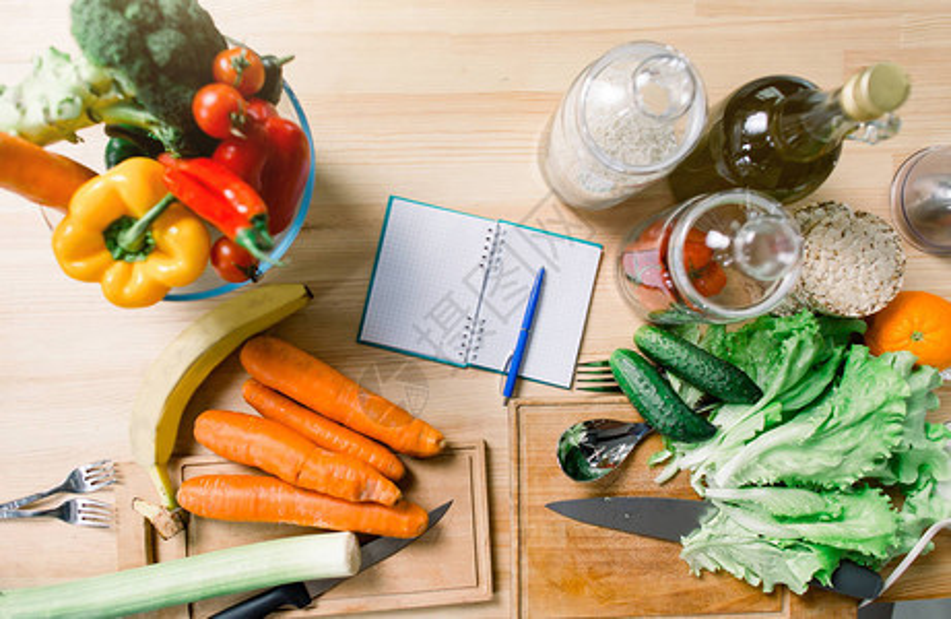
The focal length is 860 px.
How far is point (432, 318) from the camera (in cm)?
68.6
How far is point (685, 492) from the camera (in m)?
0.693
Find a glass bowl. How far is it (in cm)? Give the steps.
Pixel: (281, 240)
Edge pixels: (164, 300), (314, 159)
Apparent size = √((314 - 164)² + (300 - 159)²) = 206 px
True size ≈ 14.7 cm
Depth = focal length × true size / apparent size = 860 × 14.7 / 206 = 61.4 cm
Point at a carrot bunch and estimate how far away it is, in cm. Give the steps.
Pixel: (310, 450)
Edge pixels: (194, 426), (438, 452)
Apparent size = √((438 - 194)² + (452 - 426)²) = 245 px
True size ≈ 18.8 cm
Depth = focal length × true size / apparent size = 860 × 18.8 / 245 = 66.0 cm
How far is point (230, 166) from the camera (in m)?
0.530
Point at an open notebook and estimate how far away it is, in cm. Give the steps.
Pixel: (477, 291)
Edge pixels: (374, 271), (586, 312)
Apparent size = √((586 - 374)² + (312 - 271)²) = 216 px
True size ≈ 17.3 cm
Depth = focal length × true size / apparent size = 860 × 17.3 / 216 = 68.9 cm
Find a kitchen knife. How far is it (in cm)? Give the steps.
Pixel: (681, 523)
Edge pixels: (545, 506), (879, 584)
Apparent size = √((879 - 545)² + (584 - 506)²) = 343 px
True size ≈ 27.0 cm
Depth = focal length × true size / apparent size = 860 × 27.0 / 343 = 67.7 cm
